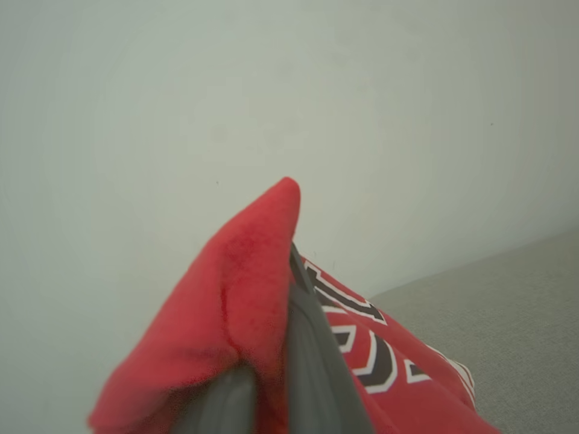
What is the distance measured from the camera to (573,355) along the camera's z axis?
26.3 centimetres

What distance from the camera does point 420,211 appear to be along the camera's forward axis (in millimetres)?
589

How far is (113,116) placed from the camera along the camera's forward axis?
54.7cm

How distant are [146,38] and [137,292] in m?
0.50

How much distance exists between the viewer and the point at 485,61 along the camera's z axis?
1.727 ft

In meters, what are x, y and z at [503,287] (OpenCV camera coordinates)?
(0.292, 0.096, 0.390)

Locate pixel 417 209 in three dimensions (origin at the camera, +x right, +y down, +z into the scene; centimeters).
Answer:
(25.5, -1.5, 58.8)

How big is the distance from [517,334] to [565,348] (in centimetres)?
4.4

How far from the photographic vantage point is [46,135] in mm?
552

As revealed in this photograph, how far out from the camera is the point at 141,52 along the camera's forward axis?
1.717 ft

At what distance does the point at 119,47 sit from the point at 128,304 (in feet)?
1.67

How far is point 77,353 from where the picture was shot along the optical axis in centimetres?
66.2

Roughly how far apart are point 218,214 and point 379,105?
1.203ft

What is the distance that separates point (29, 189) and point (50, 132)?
13.0 cm

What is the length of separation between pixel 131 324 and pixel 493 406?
683mm

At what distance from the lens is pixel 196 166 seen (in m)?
0.57

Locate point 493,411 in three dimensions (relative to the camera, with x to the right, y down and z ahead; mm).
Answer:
(186, 176, 247)

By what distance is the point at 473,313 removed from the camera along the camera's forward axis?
0.36 meters
